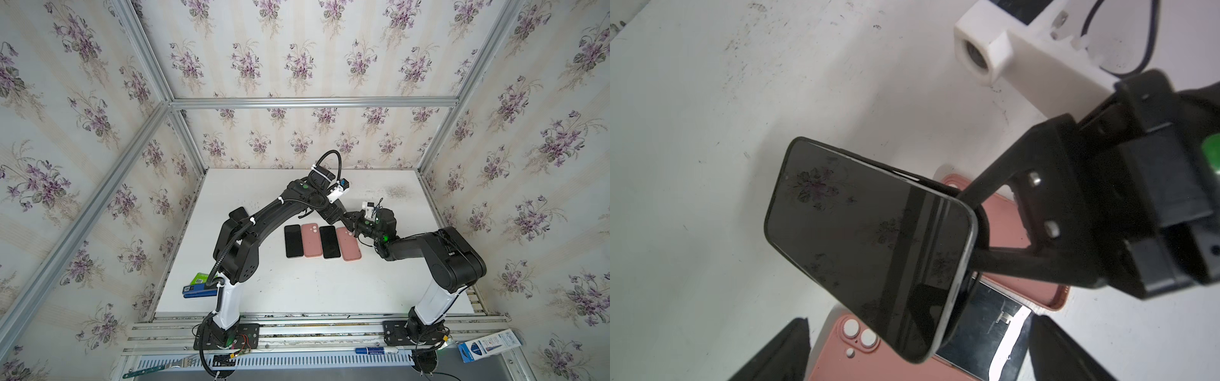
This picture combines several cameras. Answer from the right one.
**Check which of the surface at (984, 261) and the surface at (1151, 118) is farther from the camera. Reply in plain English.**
the surface at (984, 261)

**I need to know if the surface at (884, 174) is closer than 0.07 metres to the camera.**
no

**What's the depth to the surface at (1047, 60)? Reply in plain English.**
0.124 metres, roughly.

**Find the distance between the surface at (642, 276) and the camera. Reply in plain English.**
I'd estimate 0.244 metres.

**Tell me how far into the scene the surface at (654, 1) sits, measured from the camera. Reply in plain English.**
Close to 0.285 metres.

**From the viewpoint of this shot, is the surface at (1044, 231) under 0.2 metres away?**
yes

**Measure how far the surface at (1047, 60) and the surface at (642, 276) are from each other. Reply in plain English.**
Somewhere around 0.361 metres.

